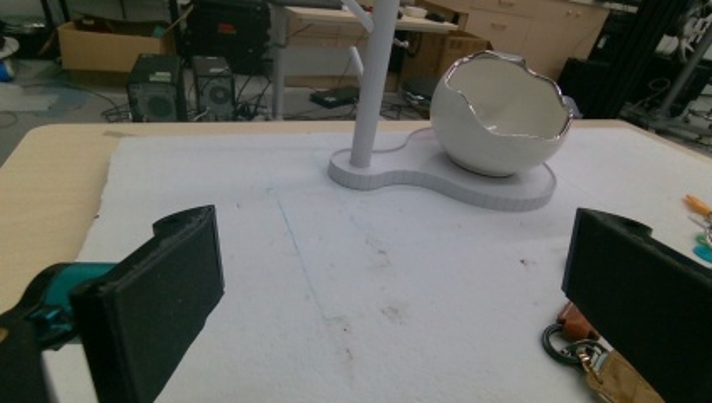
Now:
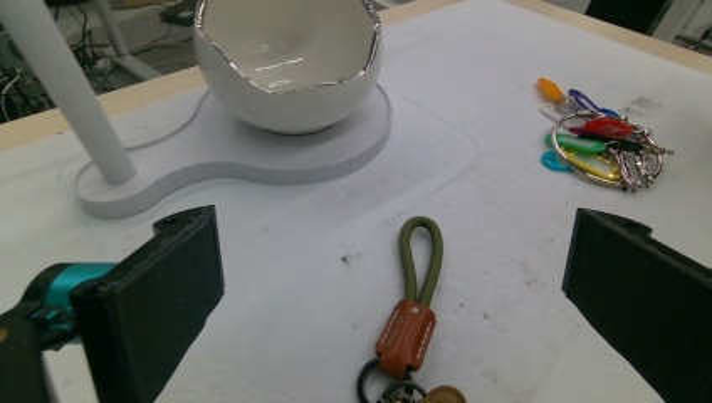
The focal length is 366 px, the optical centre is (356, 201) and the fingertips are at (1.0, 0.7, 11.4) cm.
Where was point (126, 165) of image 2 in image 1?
[368, 156]
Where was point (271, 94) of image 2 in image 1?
[488, 133]
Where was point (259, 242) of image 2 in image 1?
[455, 232]
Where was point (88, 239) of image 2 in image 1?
[335, 194]
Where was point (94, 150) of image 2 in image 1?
[356, 138]
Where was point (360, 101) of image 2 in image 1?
[534, 165]
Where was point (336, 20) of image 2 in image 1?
[530, 105]
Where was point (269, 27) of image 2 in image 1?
[480, 96]
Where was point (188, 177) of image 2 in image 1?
[402, 178]
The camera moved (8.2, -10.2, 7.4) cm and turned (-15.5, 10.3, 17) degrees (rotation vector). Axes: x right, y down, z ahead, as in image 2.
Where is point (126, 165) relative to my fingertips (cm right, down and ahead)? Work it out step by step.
Match in image 1: (368, 156)
Lens distortion: small
Without the rotation = (368, 156) rotated by (15.5, -10.3, -17) degrees = (270, 58)
Parallax in x = 270 − 126 = 144 px
Pixels from centre = 270 − 356 = -86 px
Depth = (focal length × move right − pixels from centre × move ahead) ÷ parallax = (366 × 8.2 − (-86) × 7.4) ÷ 144 = (3001.2 − (-636.4)) ÷ 144 = 3637.6 ÷ 144 = 25.3 cm
Right of the camera = (x − centre x) × depth ÷ focal length = (126 − 356) × 25.3 ÷ 366 = -15.9 cm
Down from the camera = (y − centre y) × depth ÷ focal length = (165 − 201) × 25.3 ÷ 366 = -2.5 cm
From the fingertips = (right, down, depth) − fingertips = (-15.9, -2.5, 25.3) − (1.0, 0.7, 11.4) = (-16.9, -3.2, 13.9) cm
Between the fingers? no
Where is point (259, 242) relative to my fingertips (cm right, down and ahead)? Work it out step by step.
Match in image 1: (455, 232)
Lens distortion: small
Without the rotation = (455, 232) rotated by (15.5, -10.3, -17) degrees = (379, 113)
Parallax in y = 113 − 242 = -129 px
Pixels from centre = 113 − 201 = -88 px
Depth = (focal length × move down − pixels from centre × move ahead) ÷ parallax = (366 × (-10.2) − (-88) × 7.4) ÷ (-129) = (-3733.2 − (-651.2)) ÷ (-129) = -3082 ÷ (-129) = 23.9 cm
Right of the camera = (x − centre x) × depth ÷ focal length = (259 − 356) × 23.9 ÷ 366 = -6.3 cm
Down from the camera = (y − centre y) × depth ÷ focal length = (242 − 201) × 23.9 ÷ 366 = 2.7 cm
From the fingertips = (right, down, depth) − fingertips = (-6.3, 2.7, 23.9) − (1.0, 0.7, 11.4) = (-7.3, 2.0, 12.5) cm
Between the fingers? no
